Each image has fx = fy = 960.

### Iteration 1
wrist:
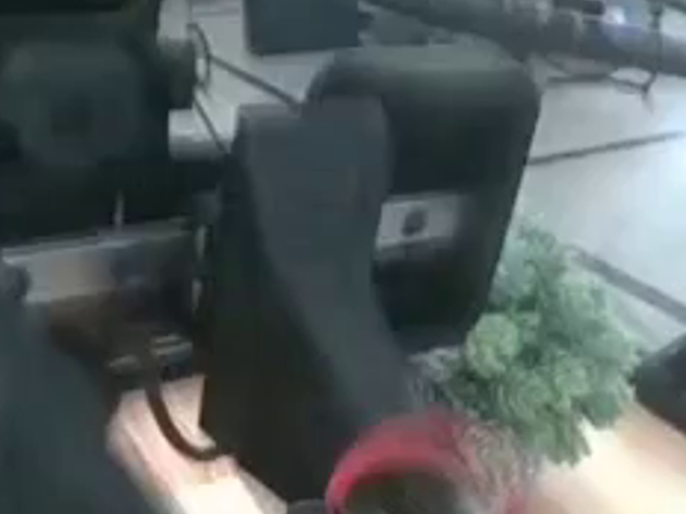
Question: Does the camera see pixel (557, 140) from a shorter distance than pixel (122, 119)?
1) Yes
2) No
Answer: 2

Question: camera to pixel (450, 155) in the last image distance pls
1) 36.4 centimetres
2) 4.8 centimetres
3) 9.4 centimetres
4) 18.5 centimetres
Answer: 4

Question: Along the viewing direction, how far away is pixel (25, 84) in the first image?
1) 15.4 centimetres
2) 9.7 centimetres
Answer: 1


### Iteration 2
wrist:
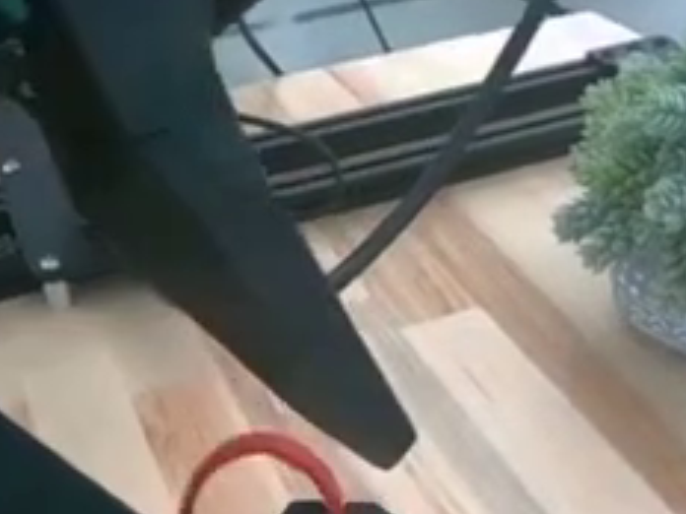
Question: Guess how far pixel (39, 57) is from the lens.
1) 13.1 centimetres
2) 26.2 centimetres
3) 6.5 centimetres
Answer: 1

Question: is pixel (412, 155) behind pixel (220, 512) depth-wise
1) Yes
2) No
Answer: 1


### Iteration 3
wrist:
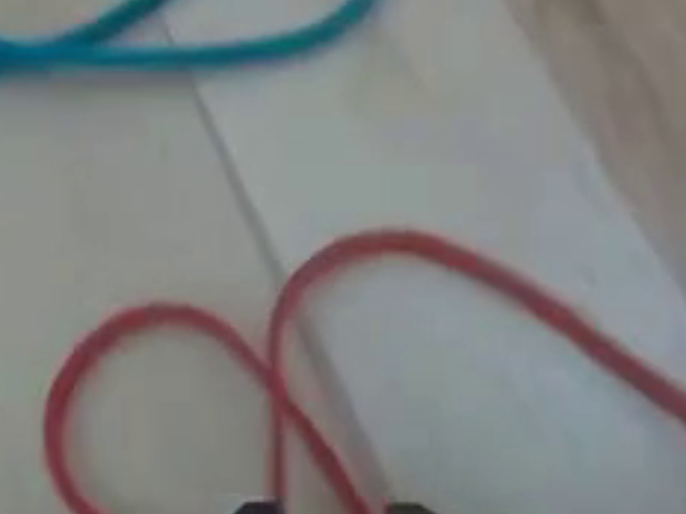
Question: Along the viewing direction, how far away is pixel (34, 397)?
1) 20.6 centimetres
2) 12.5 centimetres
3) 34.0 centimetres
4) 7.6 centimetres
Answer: 2

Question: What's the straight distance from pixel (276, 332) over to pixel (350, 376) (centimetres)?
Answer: 1.1 centimetres

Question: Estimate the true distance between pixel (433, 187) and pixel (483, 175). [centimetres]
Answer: 0.7 centimetres

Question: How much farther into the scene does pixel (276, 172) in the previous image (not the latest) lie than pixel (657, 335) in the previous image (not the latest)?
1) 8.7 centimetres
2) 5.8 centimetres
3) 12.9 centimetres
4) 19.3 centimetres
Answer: 3


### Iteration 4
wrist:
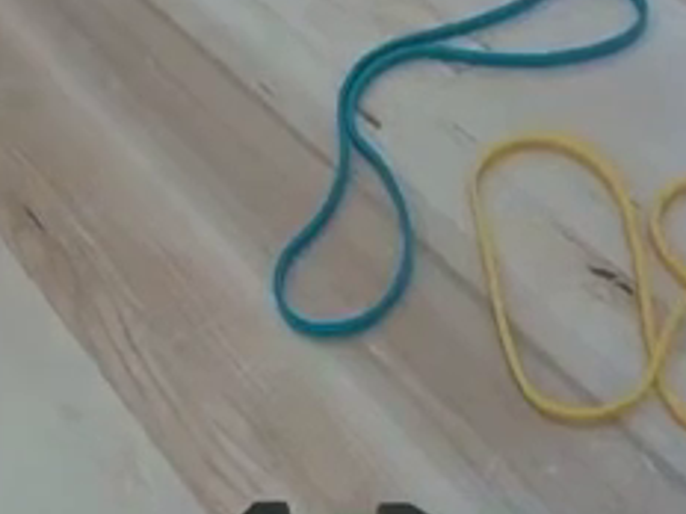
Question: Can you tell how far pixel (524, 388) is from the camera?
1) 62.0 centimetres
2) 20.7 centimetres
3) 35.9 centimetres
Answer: 2

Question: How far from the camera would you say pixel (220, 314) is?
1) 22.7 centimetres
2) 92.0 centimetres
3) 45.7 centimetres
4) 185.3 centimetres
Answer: 1

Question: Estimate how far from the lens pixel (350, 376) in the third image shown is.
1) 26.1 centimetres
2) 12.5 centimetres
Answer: 2

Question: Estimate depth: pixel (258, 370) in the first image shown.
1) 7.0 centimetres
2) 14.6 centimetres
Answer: 2

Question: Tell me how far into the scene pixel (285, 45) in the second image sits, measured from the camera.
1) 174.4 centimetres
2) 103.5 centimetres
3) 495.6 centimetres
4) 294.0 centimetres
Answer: 4

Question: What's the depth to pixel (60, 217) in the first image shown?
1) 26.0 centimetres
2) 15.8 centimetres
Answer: 2

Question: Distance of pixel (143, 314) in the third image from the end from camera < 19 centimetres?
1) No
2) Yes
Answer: 1

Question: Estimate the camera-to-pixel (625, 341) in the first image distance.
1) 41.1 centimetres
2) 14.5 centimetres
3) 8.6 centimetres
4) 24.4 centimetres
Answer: 1

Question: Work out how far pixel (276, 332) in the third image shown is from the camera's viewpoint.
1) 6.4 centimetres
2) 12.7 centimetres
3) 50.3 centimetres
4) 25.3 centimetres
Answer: 2

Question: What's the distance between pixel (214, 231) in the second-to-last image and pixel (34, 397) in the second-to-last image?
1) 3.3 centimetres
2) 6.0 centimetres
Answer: 1

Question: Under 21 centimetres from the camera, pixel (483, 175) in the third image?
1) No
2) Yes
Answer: 2

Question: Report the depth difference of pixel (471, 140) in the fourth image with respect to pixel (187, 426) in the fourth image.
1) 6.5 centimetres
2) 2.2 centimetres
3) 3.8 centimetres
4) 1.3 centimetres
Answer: 3

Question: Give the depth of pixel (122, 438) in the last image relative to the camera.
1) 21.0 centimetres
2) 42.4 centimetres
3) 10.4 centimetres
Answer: 1

